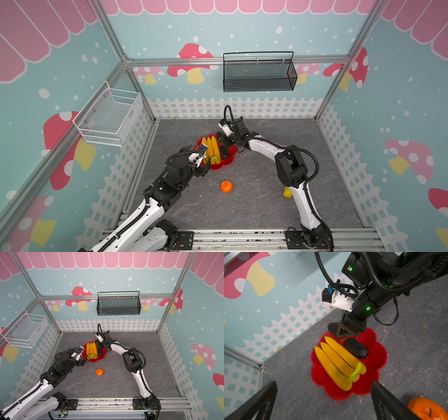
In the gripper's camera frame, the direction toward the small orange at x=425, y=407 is down.
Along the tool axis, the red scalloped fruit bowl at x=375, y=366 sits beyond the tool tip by 5 in.
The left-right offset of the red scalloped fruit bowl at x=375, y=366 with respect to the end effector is 6 in to the right.
